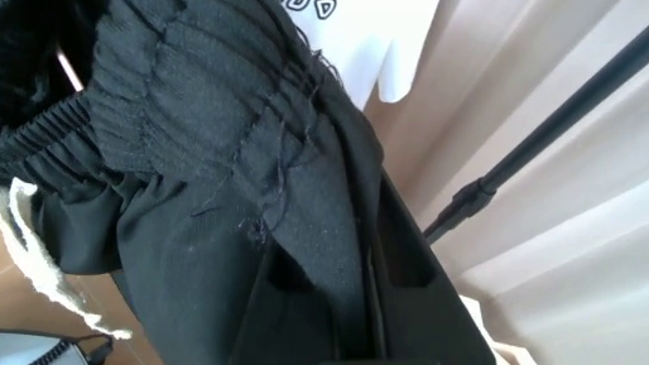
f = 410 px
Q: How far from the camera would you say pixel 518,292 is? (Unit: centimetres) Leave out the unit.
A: 103.5
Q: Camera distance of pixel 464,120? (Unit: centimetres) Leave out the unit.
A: 83.9
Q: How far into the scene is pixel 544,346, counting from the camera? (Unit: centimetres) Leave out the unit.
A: 107.5
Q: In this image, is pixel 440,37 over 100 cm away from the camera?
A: Nope
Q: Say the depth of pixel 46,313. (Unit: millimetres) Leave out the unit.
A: 969
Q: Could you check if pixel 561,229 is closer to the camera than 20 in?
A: Nope
